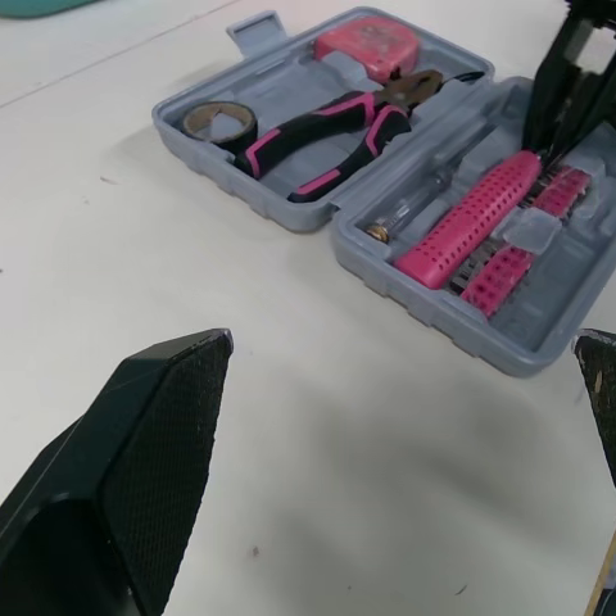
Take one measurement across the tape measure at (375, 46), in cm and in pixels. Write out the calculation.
Physical size ≈ 6.3 cm
Edges: (331, 29), (416, 62)
Apparent size = √((416 − 331)² + (62 − 29)²) = 91 px
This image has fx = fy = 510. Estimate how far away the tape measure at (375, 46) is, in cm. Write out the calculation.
Depth = focal length × physical size ÷ apparent size = 510 × 6.3 ÷ 91 = 35.3 cm
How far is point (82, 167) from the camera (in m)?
0.277
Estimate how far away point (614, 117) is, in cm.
28.6
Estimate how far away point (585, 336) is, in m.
0.102
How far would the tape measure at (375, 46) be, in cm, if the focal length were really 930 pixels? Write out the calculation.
Depth = focal length × physical size ÷ apparent size = 930 × 6.3 ÷ 91 = 64.4 cm
